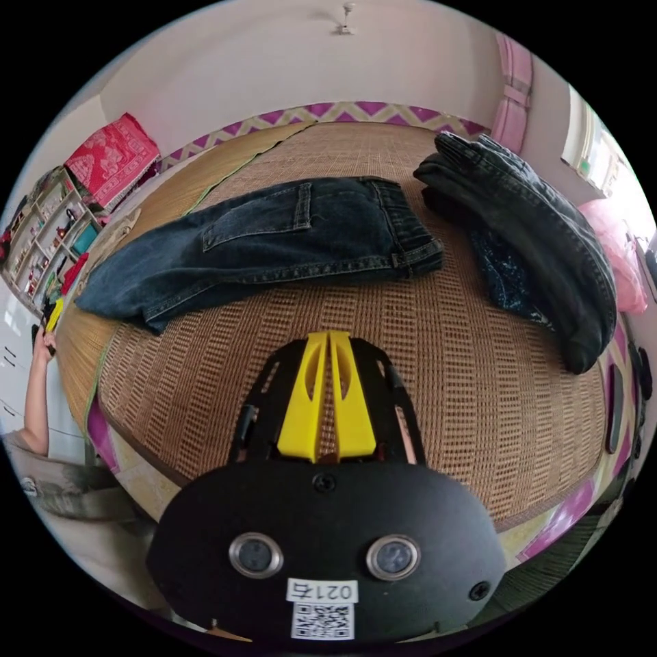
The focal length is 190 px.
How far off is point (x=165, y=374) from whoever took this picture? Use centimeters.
28.4
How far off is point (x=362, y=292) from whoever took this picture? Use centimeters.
32.2
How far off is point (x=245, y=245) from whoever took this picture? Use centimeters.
30.7
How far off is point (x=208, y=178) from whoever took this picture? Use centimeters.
67.2
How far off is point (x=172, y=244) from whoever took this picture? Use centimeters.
39.7
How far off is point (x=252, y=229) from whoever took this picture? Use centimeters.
32.2
